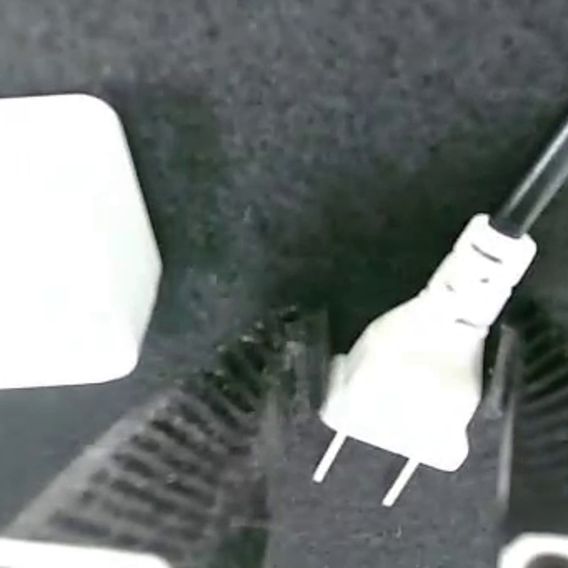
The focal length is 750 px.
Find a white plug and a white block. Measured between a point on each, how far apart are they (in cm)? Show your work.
White plug: pixel (403, 390), depth ≈ 10.9 cm
White block: pixel (4, 265), depth ≈ 8.2 cm
Offset in the image plane ≈ 4.9 cm
Depth offset = 10.9 - 8.2 = 2.7 cm
Straight-line distance = √(offset in the image plane² + depth offset²) = √(4.9² + 2.7²) = 5.6 cm
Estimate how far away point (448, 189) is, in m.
0.09
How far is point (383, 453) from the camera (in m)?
0.13
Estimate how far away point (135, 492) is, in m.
0.09
